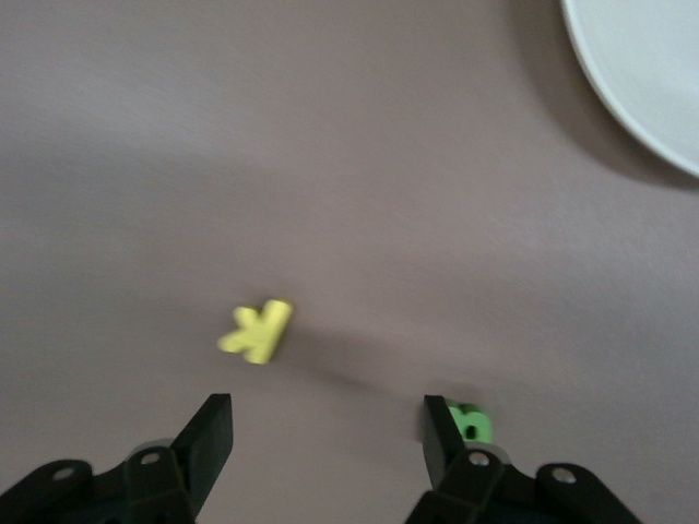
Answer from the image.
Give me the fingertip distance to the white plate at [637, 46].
approx 20.2 cm
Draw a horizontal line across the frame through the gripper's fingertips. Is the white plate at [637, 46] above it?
yes
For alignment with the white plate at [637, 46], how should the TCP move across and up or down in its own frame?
right 13.0 cm, then up 15.3 cm
